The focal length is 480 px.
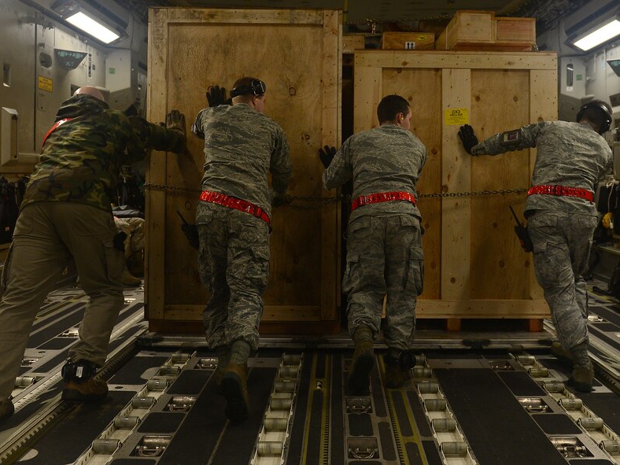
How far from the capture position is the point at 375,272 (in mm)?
3419

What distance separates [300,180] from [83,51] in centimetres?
529

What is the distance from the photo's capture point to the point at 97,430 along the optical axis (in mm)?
2711

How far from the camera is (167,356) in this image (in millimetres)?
3912

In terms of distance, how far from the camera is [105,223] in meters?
3.05

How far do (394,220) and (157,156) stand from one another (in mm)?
2152

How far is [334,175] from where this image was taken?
3.70 meters

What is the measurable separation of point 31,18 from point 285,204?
4714 millimetres

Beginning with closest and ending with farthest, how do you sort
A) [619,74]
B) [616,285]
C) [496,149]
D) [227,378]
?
[227,378] → [496,149] → [616,285] → [619,74]

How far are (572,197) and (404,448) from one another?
2.27 m

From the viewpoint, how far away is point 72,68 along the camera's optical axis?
22.8 feet

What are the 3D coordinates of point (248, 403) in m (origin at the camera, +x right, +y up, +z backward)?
(-0.36, -0.99, -2.79)

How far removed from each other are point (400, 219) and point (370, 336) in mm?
831

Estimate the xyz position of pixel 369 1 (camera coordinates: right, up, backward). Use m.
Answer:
(0.89, 3.48, -7.29)

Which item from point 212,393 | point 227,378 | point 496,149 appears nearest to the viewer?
point 227,378

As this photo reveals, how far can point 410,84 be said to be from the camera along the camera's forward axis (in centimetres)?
435

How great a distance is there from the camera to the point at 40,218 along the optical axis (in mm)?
2903

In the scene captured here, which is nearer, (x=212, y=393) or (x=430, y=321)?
(x=212, y=393)

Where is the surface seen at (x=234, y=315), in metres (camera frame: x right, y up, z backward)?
(-0.47, -0.53, -3.02)

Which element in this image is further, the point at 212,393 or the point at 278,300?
the point at 278,300

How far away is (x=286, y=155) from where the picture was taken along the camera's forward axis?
137 inches

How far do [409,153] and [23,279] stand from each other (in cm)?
267

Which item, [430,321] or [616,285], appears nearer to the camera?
[430,321]
